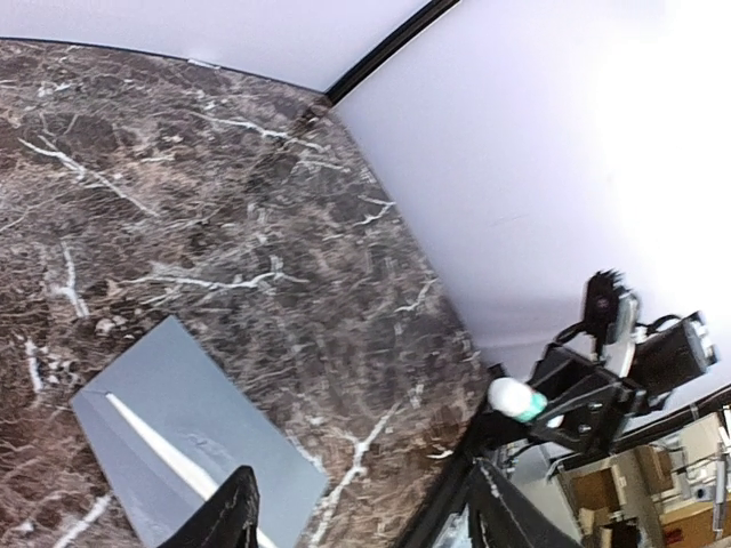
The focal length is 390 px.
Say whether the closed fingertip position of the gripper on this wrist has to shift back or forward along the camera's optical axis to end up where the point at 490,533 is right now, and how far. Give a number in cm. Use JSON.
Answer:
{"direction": "back", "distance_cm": 1.8}

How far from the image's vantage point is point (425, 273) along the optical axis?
73.7cm

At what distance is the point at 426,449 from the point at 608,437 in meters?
0.279

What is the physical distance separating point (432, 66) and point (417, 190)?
281mm

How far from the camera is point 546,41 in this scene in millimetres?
624

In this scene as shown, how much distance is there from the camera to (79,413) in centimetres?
22.1

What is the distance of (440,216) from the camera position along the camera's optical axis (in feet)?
2.689

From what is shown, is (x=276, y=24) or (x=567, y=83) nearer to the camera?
(x=276, y=24)

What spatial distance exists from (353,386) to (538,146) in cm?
57.6

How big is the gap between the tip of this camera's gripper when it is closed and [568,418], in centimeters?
24.1

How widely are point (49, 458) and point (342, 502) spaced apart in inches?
10.76

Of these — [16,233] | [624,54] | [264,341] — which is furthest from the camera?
[624,54]

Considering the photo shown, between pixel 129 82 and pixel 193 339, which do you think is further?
pixel 129 82

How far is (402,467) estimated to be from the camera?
0.438m

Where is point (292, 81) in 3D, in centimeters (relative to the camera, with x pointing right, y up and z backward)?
(-13.2, 41.0, -75.4)

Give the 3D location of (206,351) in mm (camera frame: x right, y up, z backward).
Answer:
(-134, -68, -331)

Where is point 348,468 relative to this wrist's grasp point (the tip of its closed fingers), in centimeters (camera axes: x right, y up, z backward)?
(-1.0, -15.0, -28.8)

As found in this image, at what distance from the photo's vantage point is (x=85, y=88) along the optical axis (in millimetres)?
341

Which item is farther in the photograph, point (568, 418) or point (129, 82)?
point (129, 82)

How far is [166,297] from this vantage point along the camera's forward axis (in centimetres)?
32.5

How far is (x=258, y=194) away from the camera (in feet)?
1.602

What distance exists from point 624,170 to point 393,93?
0.523 m

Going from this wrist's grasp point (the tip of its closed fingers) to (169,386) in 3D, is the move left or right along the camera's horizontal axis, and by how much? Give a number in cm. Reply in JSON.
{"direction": "left", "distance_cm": 15.3}

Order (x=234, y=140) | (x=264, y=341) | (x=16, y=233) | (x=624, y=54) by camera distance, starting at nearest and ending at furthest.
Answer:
(x=16, y=233)
(x=264, y=341)
(x=234, y=140)
(x=624, y=54)

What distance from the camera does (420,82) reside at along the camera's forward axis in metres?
0.787

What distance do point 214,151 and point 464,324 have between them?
61.3cm

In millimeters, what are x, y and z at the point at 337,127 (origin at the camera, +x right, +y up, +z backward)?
(-38, 307, -773)
